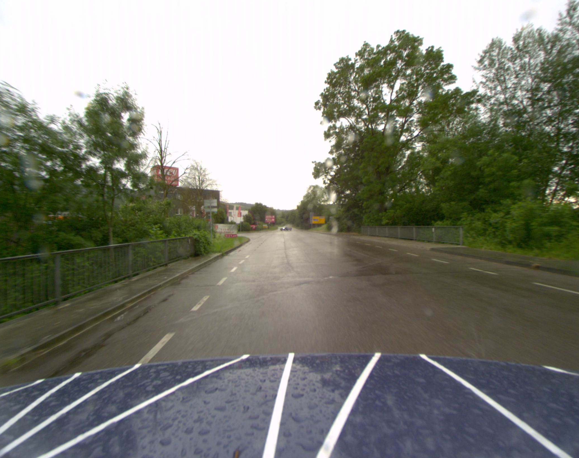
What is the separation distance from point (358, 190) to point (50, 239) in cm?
2819

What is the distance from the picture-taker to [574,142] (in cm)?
1768

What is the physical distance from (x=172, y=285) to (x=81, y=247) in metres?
4.54

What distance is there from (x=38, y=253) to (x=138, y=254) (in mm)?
5172

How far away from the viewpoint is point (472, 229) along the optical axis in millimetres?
13696

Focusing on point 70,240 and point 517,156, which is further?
point 517,156

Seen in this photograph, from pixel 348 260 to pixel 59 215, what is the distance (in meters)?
11.0

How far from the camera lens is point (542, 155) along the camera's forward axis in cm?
1608

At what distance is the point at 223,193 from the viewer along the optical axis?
110 ft

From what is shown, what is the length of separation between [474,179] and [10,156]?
27.1m

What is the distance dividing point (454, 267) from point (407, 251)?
186 inches

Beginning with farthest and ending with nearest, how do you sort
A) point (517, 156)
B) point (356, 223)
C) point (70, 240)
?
point (356, 223)
point (517, 156)
point (70, 240)

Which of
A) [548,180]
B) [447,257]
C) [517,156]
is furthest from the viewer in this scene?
[517,156]

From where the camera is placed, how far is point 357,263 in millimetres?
10193

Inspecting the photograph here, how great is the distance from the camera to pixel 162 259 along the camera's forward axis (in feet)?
29.4

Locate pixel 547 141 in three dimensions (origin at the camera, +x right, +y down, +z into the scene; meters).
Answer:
(19.49, -6.59, 18.96)

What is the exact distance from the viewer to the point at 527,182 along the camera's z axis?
15037 millimetres

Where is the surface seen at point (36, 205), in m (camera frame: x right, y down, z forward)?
(-8.98, -0.84, 9.18)

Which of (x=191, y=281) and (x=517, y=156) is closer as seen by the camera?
(x=191, y=281)

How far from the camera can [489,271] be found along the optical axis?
795cm

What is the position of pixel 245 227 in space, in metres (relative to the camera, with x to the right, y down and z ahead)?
(-11.94, -0.52, 70.53)

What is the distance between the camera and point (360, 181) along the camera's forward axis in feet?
95.4

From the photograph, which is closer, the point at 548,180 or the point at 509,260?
the point at 509,260
